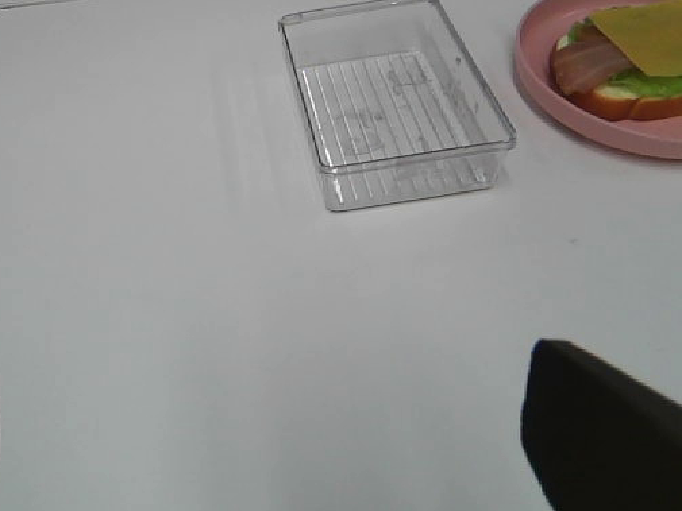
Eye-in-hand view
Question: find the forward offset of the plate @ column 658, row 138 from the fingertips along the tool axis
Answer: approx. 13.7 inches

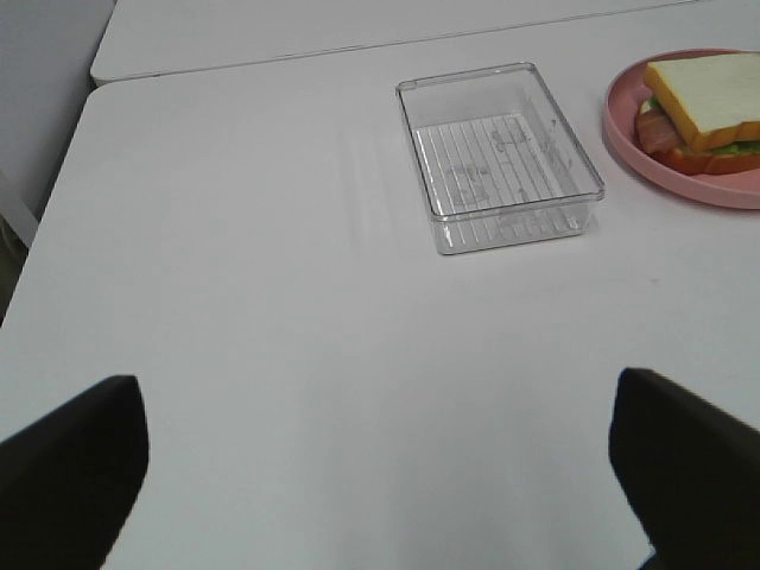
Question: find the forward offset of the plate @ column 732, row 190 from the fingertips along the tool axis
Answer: approx. 13.6 inches

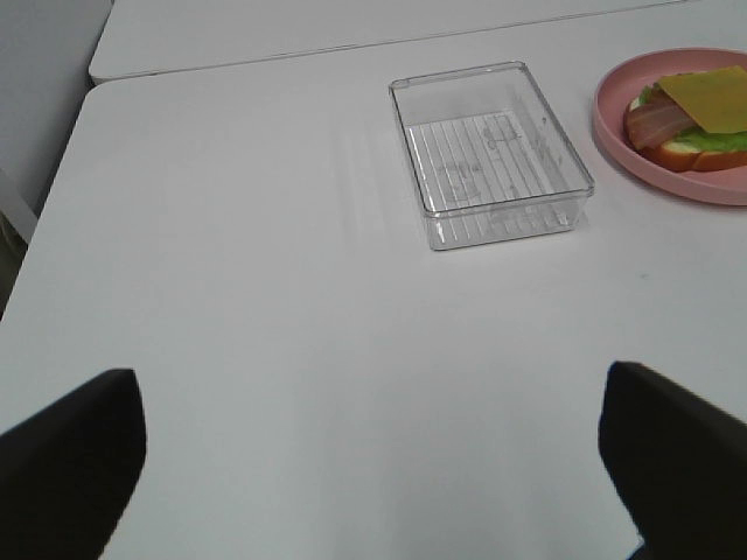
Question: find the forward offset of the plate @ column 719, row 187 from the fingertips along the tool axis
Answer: approx. 13.7 inches

